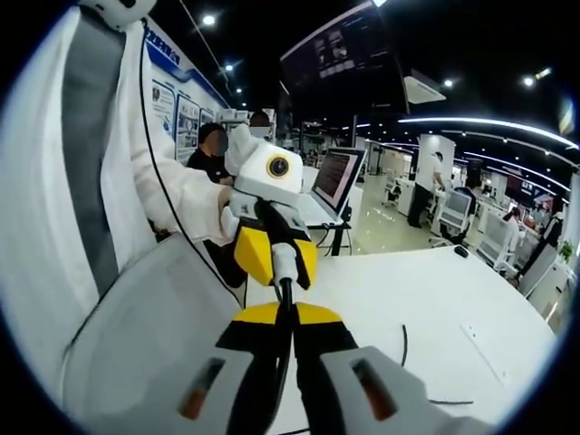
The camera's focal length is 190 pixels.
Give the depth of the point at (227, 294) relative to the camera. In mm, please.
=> Approx. 378 millimetres.
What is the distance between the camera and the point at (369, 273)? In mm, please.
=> Approx. 590 millimetres.
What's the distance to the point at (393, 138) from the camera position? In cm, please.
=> Approx. 482.7 centimetres.
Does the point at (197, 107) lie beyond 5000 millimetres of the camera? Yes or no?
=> No.
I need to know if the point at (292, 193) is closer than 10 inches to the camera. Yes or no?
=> Yes.
